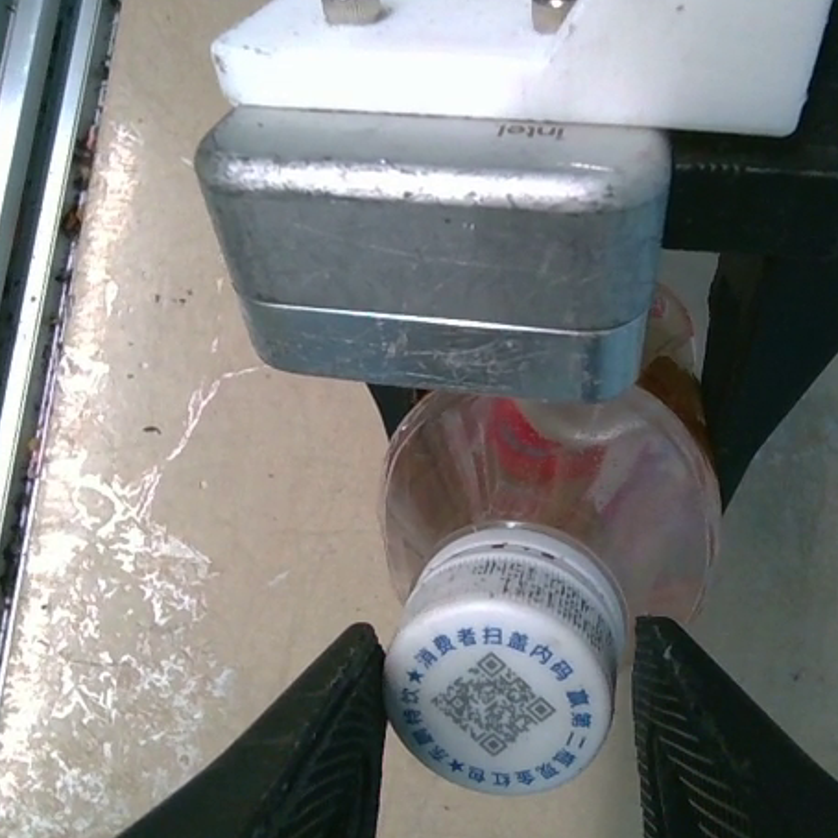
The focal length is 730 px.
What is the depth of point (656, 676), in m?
0.08
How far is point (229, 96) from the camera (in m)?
0.07
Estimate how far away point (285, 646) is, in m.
0.27
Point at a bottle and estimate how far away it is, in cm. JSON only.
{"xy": [543, 525], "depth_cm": 10.0}
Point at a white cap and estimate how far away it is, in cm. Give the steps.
Position in the image: (510, 641)
Opposite edges: (464, 784), (553, 538)
Size in pixels = √((553 − 464)² + (784 − 538)²) = 262 px
Real size ≈ 3.3 cm
Depth = focal length × real size / size in pixels = 730 × 3.3 / 262 = 9.2 cm
